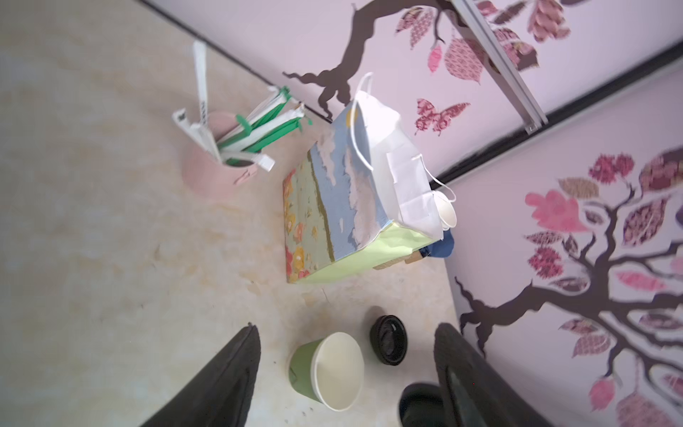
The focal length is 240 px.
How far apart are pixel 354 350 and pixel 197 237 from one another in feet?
0.98

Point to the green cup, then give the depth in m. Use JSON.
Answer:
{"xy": [327, 371], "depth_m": 0.328}

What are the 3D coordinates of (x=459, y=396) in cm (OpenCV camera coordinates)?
(3.7, 6.0, 7.9)

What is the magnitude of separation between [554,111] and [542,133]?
72 mm

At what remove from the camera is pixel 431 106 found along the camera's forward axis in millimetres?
779

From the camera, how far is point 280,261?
46.2 centimetres

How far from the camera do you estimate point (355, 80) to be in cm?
69.0

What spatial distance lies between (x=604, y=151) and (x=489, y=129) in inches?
12.06

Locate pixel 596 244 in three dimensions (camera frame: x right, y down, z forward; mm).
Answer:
(657, 102, 624)

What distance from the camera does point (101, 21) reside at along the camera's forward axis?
16.45 inches

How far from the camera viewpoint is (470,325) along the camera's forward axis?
80.7 centimetres

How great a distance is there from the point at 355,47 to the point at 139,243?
0.60 meters

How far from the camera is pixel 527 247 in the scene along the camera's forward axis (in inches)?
29.22

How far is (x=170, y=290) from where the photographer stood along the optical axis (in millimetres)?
338

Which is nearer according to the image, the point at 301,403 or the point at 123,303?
the point at 123,303

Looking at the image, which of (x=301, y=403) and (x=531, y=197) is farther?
(x=531, y=197)

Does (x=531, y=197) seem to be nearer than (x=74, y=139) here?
No

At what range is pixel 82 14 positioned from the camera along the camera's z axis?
15.86 inches
